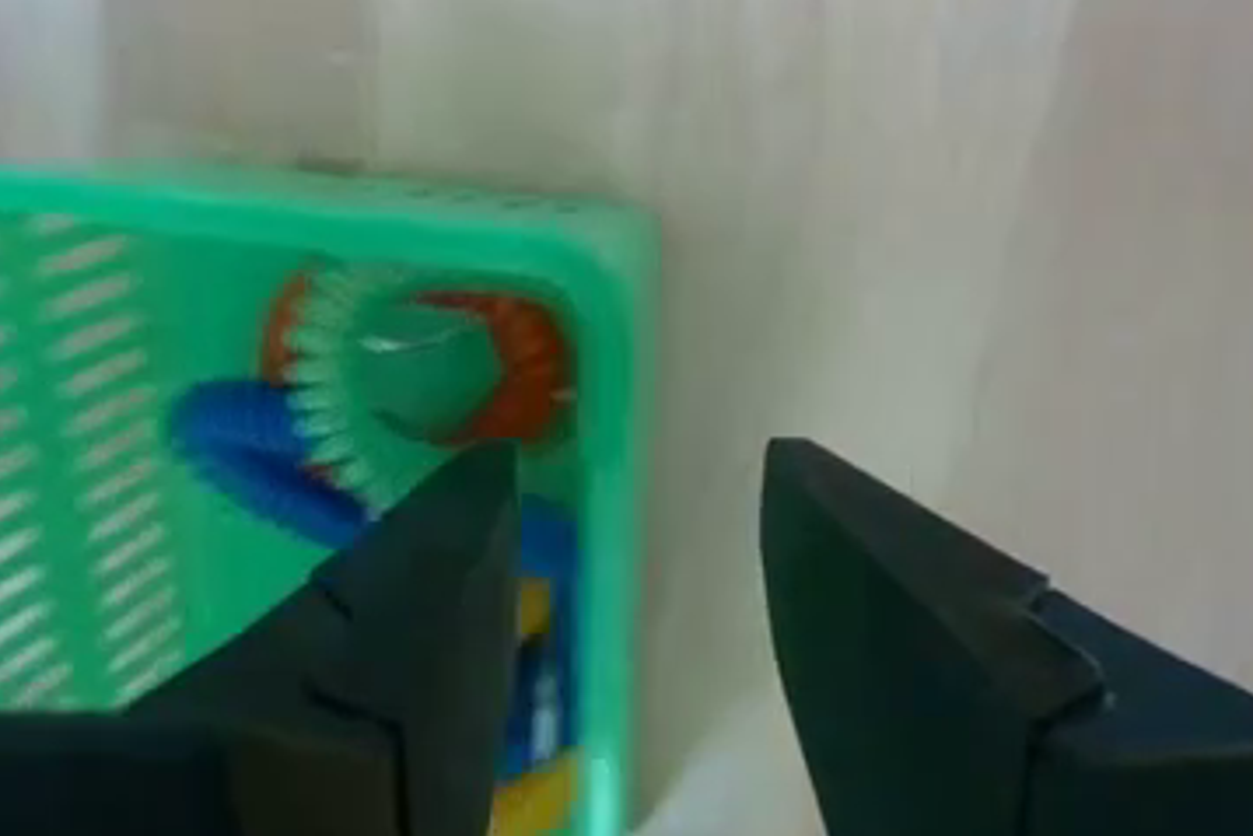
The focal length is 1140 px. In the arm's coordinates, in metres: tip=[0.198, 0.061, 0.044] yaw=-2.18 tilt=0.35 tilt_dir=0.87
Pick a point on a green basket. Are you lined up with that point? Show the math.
Green basket: pixel (36, 407)
Going straight down, the gripper lands at: (747, 305)
Offset right in the picture ≈ -0.109 m
Offset up in the picture ≈ -0.021 m
Picture right, in the arm's axes = (cos(yaw), sin(yaw)) = (cos(-2.18), sin(-2.18)) = (-0.572, -0.820)
Picture up, in the arm's axes = (-sin(yaw), cos(yaw)) = (0.820, -0.572)
Move = offset right · picture right + offset up · picture up = -0.109 · (-0.572, -0.820) + (-0.021) · (0.820, -0.572) = (0.045, 0.101) m
New position = tip + move = (0.198, 0.061) + (0.045, 0.101) = (0.243, 0.162) m
Length of the move = √(0.045² + 0.101²) = 0.111 m
Lined up (within 0.02 m)? 0.111 ≥ 0.02, so no
